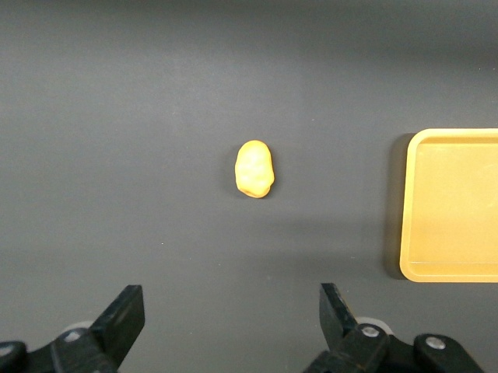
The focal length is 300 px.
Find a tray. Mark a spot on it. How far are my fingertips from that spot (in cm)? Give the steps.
Where the fingertips would meet: pixel (232, 303), depth ≈ 16.4 cm
Tray: pixel (450, 211), depth ≈ 52.6 cm
Ahead = object depth − fingertip depth = 52.6 − 16.4 = 36.2 cm
Right of the fingertips ≈ 36.0 cm
Down from the fingertips ≈ -2.4 cm
Total distance = √(ahead² + right² + down²) = √(36.2² + 36.0² + (-2.4)²) = 51.1 cm
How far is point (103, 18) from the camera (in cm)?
49.1
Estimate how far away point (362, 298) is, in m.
0.554
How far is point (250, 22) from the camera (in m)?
0.489
